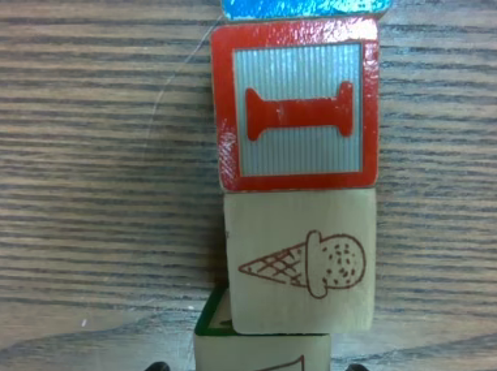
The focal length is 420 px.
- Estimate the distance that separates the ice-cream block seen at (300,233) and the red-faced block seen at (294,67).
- 0.031 metres.
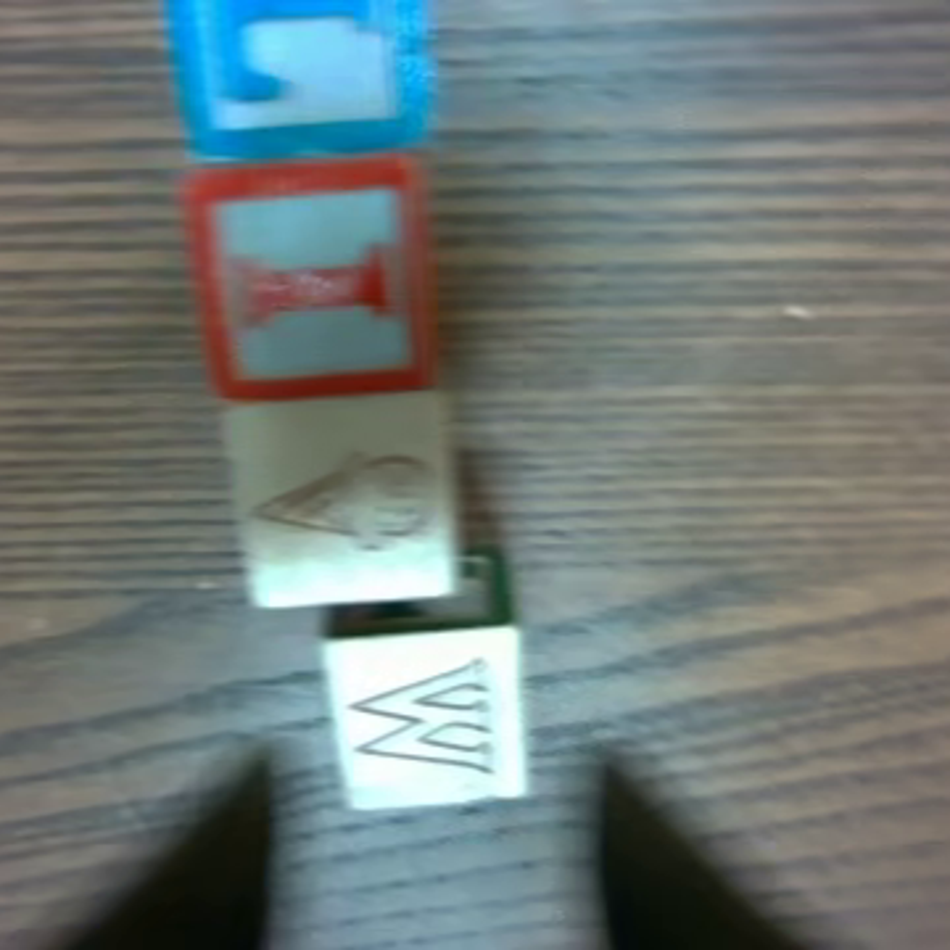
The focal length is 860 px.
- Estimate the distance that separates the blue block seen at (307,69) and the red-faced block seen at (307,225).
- 0.018 metres.
